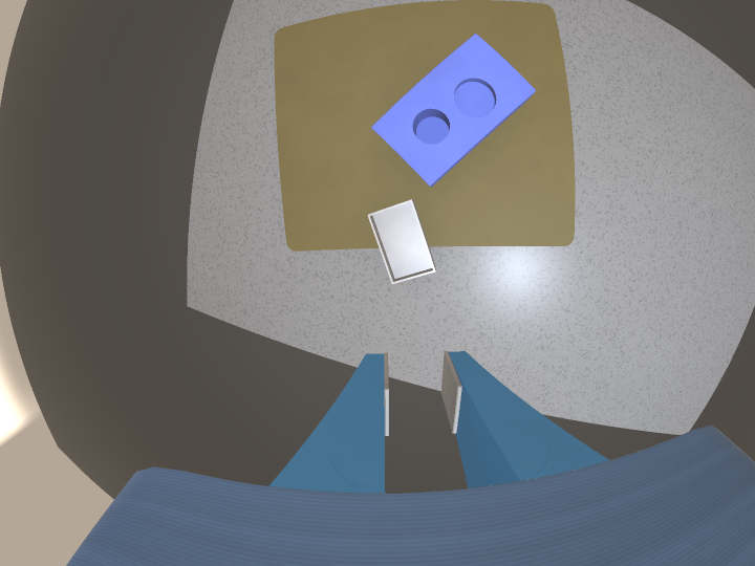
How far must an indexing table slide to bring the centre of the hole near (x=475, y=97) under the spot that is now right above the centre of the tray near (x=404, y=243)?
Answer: approx. 17.9 centimetres
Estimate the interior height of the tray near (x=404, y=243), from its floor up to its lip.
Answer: approx. 1.4 centimetres
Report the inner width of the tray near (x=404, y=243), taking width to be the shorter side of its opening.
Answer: approx. 5.1 centimetres
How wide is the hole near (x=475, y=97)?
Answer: approx. 4.3 centimetres
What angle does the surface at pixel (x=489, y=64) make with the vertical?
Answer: approx. 90°
